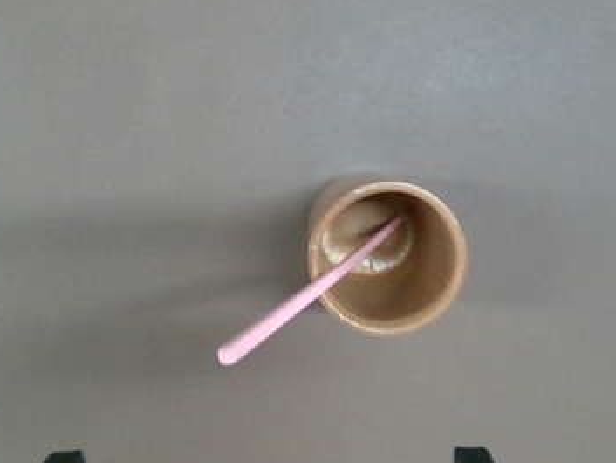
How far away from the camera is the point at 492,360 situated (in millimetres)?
476

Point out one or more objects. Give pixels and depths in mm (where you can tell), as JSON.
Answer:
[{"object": "orange-brown cup", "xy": [386, 259]}, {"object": "chopstick", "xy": [301, 297], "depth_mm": 316}]

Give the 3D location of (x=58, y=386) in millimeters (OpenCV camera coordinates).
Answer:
(-177, 110, 482)

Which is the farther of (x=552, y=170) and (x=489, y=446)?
(x=489, y=446)

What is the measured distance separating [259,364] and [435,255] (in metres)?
0.162

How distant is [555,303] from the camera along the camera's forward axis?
47.0 cm

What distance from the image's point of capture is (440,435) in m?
0.485

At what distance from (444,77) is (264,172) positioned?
136 mm

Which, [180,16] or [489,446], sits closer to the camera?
[180,16]

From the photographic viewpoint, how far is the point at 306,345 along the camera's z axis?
1.561 ft

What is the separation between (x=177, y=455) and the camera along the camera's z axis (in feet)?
1.603

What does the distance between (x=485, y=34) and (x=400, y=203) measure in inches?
4.97

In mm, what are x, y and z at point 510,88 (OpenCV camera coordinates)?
(136, -96, 448)

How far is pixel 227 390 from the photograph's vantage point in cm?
48.1

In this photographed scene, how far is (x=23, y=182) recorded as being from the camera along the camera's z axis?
1.511 feet

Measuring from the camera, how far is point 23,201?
1.518 feet

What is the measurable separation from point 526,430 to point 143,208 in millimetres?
312
